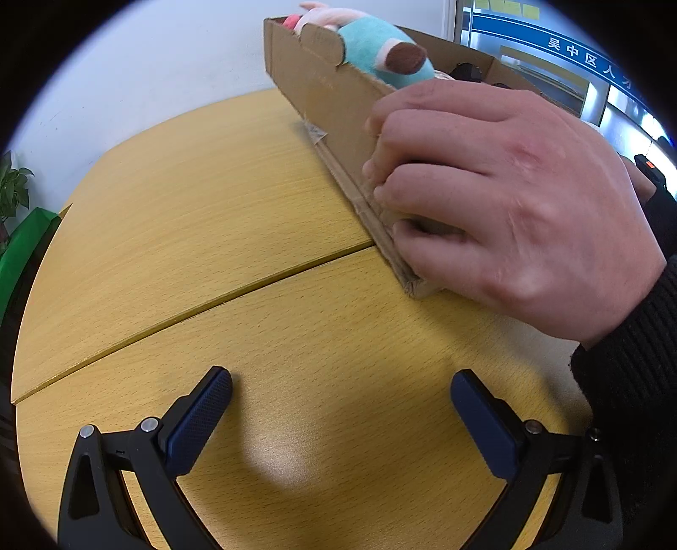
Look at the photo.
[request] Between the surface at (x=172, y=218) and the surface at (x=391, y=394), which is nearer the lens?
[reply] The surface at (x=391, y=394).
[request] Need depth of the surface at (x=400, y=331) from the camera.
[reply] 13.4cm.
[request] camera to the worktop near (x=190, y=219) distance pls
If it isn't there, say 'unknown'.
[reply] 19.2cm.
